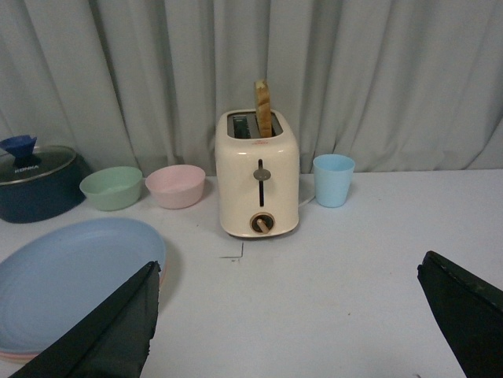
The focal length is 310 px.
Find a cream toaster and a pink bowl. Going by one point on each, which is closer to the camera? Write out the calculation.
Cream toaster: pixel (257, 168), depth ≈ 45.5 cm
Pink bowl: pixel (174, 180), depth ≈ 68.8 cm
Depths: 45.5 < 68.8
Closer to the camera: cream toaster
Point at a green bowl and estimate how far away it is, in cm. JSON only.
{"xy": [124, 190], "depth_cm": 60.8}
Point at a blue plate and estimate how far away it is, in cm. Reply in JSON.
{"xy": [64, 273], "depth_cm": 46.6}
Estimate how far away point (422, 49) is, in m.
0.58
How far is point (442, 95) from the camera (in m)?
0.62
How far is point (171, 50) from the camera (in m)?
0.56
